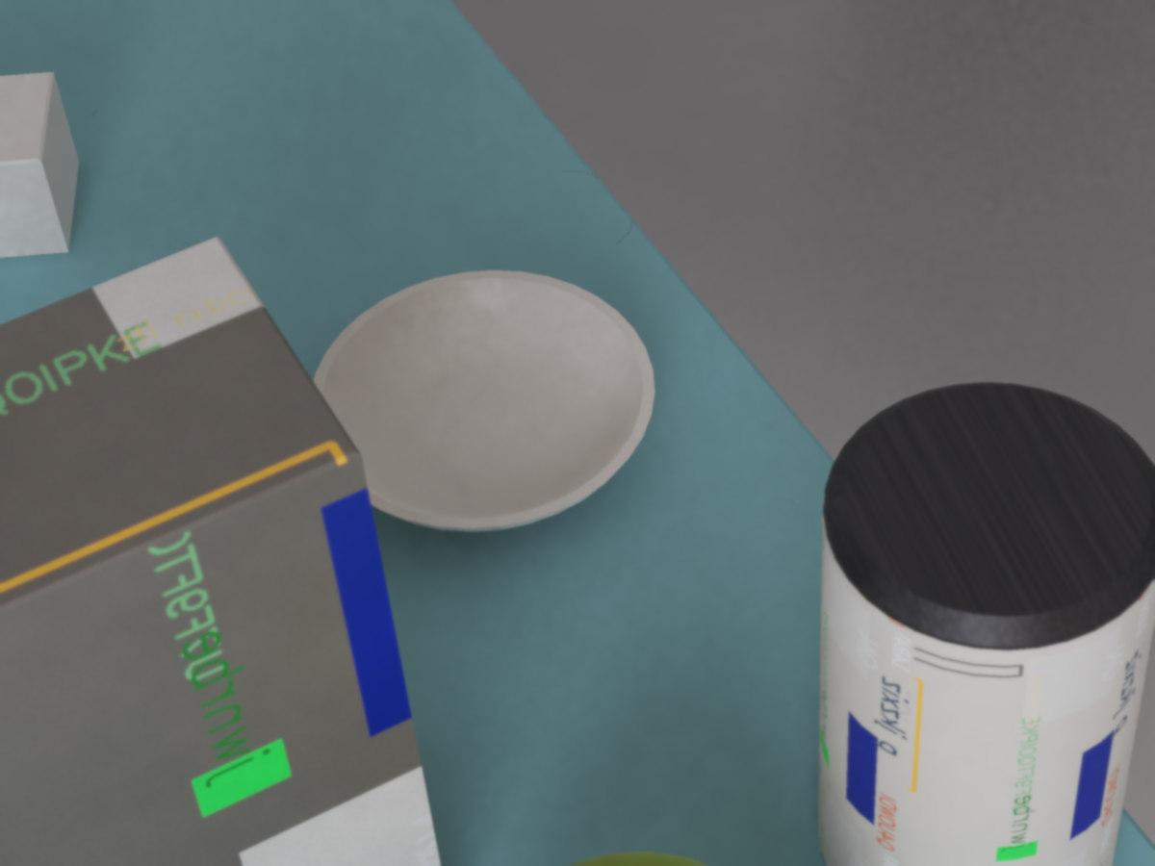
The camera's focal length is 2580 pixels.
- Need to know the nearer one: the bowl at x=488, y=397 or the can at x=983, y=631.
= can
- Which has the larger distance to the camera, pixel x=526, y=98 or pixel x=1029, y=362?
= pixel x=1029, y=362
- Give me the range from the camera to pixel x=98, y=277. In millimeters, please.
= 722
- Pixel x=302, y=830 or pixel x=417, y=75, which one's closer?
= pixel x=302, y=830
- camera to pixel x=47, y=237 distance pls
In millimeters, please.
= 724
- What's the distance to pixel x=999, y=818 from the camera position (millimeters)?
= 518
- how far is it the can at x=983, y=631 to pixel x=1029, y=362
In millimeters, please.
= 1267
